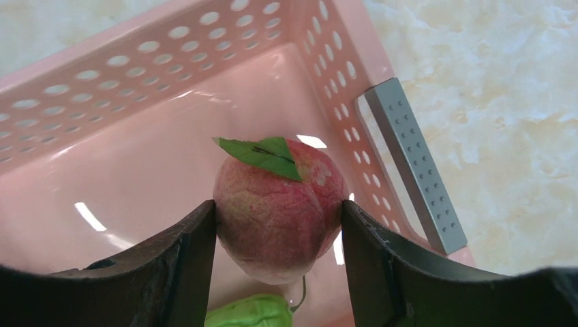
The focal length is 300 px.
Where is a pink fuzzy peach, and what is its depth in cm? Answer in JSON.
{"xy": [277, 211], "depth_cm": 12.3}
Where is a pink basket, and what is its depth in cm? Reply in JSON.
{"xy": [253, 69], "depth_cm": 19.7}
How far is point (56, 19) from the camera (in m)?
0.19
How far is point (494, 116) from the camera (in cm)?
20.9
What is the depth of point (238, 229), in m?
0.13
